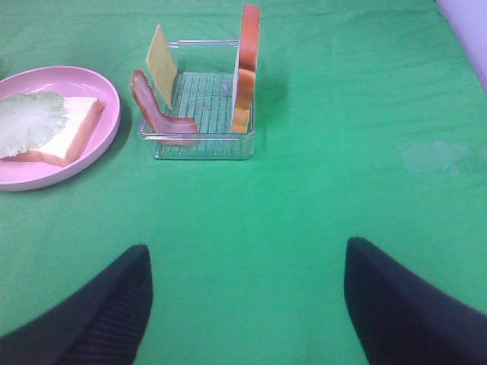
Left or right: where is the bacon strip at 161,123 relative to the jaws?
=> left
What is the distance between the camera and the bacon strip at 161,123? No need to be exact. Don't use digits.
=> forty-seven centimetres
